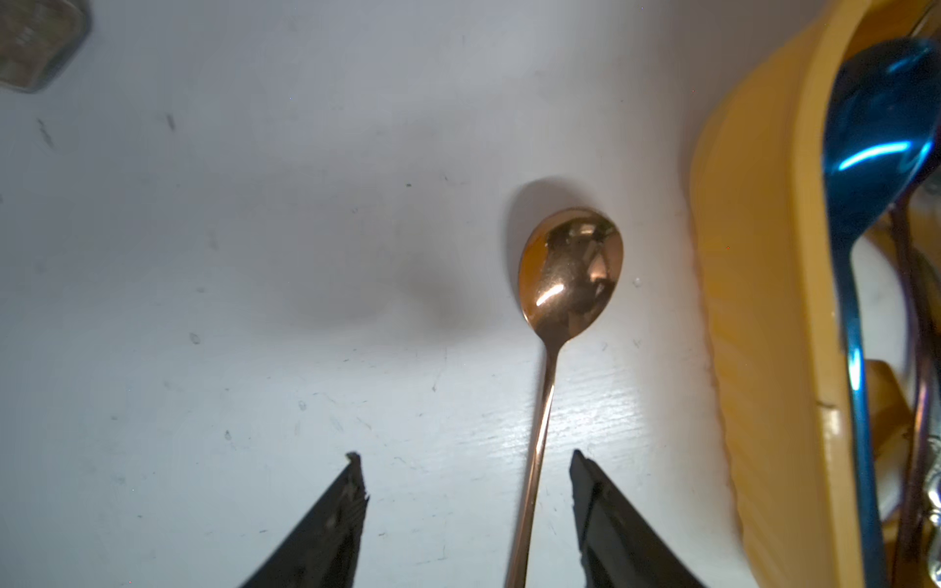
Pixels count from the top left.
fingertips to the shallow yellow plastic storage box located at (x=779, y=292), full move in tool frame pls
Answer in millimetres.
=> 83mm to the right, 47mm up and 16mm forward
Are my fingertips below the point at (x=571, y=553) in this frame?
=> no
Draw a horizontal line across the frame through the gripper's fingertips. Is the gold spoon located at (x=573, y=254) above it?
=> yes
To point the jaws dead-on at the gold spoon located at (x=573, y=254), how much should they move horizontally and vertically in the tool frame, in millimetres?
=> 38mm to the right and 44mm up
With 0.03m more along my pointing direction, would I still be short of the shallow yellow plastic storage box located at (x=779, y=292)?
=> no
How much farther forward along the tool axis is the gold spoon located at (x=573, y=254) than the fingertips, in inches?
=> 2.0in
